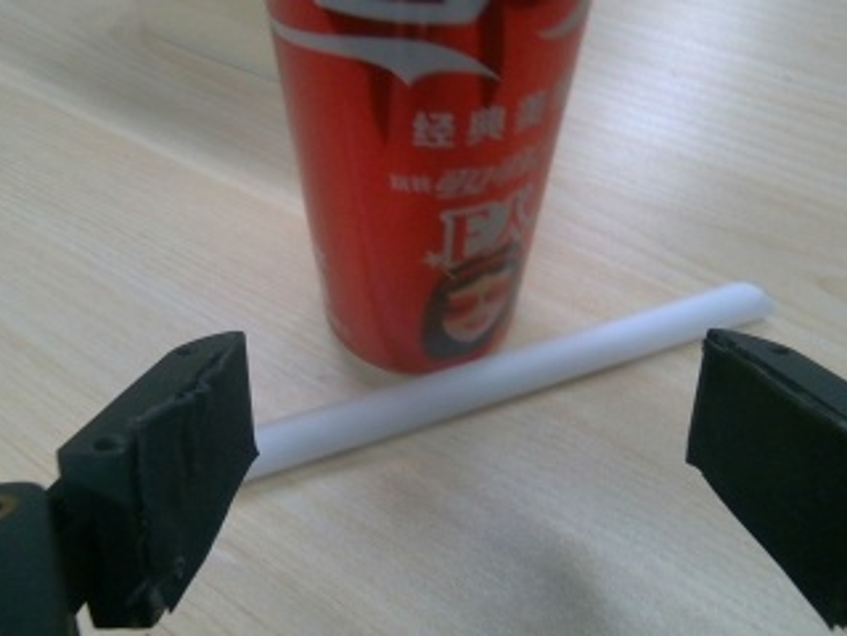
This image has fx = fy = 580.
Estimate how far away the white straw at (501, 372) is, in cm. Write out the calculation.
Real size ≈ 1.2 cm
Edge pixels: (496, 355), (509, 398)
Apparent size = √((509 − 496)² + (398 − 355)²) = 45 px
Depth = focal length × real size ÷ apparent size = 580 × 1.2 ÷ 45 = 15.5 cm
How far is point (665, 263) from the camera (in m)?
0.19
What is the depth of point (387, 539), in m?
0.14
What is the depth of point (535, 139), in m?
0.10
